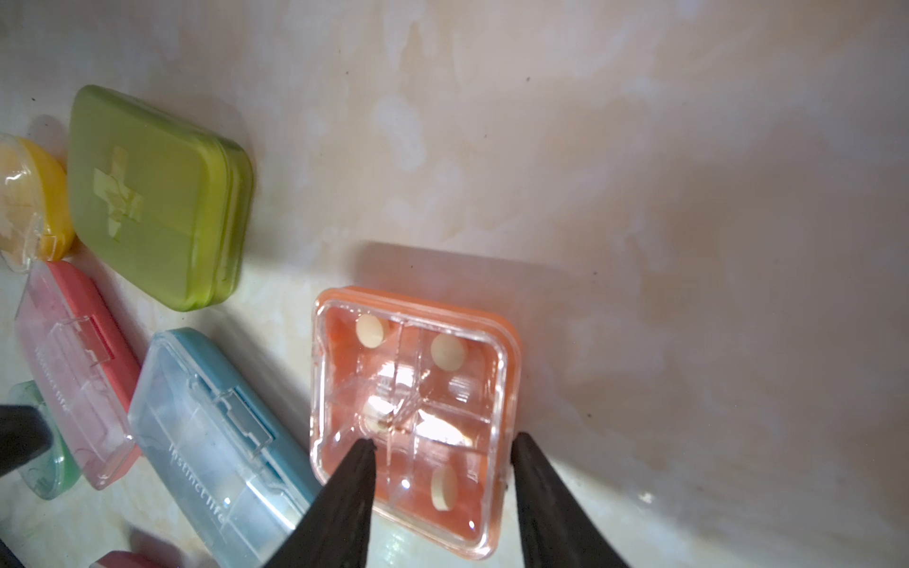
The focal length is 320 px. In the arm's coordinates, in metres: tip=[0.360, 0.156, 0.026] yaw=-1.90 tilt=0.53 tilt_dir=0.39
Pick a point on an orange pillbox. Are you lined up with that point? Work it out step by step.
Orange pillbox: at (413, 418)
Going straight down, the gripper lands at: (448, 459)
Gap right in the picture ~ -0.012 m
Gap up in the picture ~ 0.010 m
Picture right, in the arm's axes = (cos(yaw), sin(yaw)) = (cos(-1.90), sin(-1.90)) = (-0.323, -0.946)
Picture up, in the arm's axes = (-sin(yaw), cos(yaw)) = (0.946, -0.323)
Move = gap right * picture right + gap up * picture up = -0.012 * (-0.323, -0.946) + 0.010 * (0.946, -0.323) = (0.013, 0.008) m
New position = tip + move = (0.360, 0.156) + (0.013, 0.008) = (0.373, 0.164) m
Length of the move = sqrt(0.013**2 + 0.008**2) = 0.015 m
Lined up (within 0.02 m)? 0.015 < 0.02, so yes
